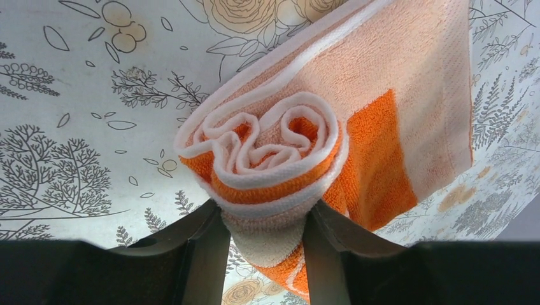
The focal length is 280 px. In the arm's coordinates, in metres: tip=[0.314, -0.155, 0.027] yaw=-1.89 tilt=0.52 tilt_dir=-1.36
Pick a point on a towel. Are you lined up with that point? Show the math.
Towel: at (334, 125)
Where the gripper would land: (266, 191)
Gap right in the image ≈ 0.022 m
Gap up in the image ≈ 0.046 m
Image right, in the arm's axes = (cos(yaw), sin(yaw)) = (cos(-1.89), sin(-1.89)) = (-0.314, -0.949)
Image up, in the arm's axes = (-sin(yaw), cos(yaw)) = (0.949, -0.314)
Move = gap right · image right + gap up · image up = 0.022 · (-0.314, -0.949) + 0.046 · (0.949, -0.314) = (0.037, -0.035) m
New position = tip + move = (0.314, -0.155) + (0.037, -0.035) = (0.351, -0.190) m
Length of the move = √(0.037² + (-0.035)²) = 0.051 m
Lined up (within 0.02 m)? 0.051 ≥ 0.02, so no
